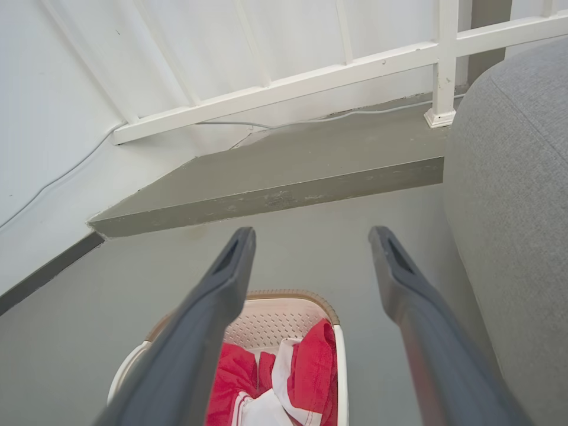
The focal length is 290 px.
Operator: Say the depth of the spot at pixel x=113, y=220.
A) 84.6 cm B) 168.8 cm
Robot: A) 84.6 cm
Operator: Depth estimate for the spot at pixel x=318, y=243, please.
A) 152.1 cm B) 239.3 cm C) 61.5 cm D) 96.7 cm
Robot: C) 61.5 cm
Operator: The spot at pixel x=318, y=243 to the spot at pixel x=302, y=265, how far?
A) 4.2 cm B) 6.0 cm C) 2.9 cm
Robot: B) 6.0 cm
